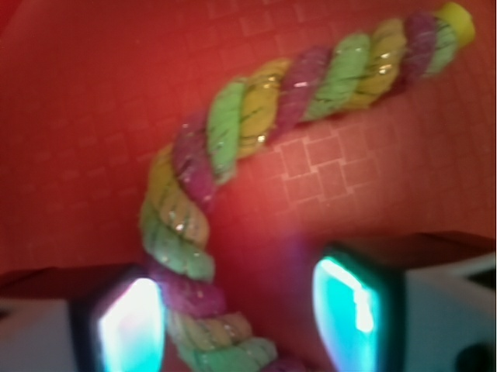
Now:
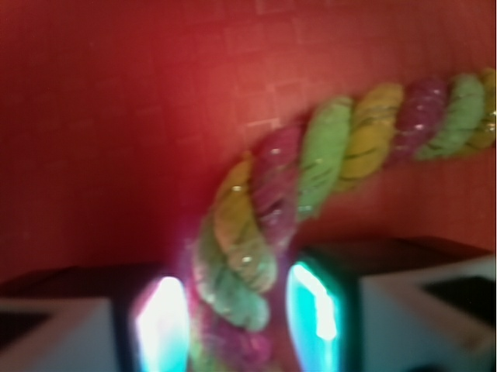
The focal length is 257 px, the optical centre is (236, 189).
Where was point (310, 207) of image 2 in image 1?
moved
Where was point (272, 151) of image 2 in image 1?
moved
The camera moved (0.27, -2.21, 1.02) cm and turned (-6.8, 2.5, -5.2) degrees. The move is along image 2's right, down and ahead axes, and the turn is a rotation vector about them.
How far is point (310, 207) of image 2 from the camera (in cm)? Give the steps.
Same point in image 1: it moved, so can't triangulate
Depth: about 5.2 cm
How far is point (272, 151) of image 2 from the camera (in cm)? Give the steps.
Same point in image 1: it moved, so can't triangulate
Depth: about 5.1 cm
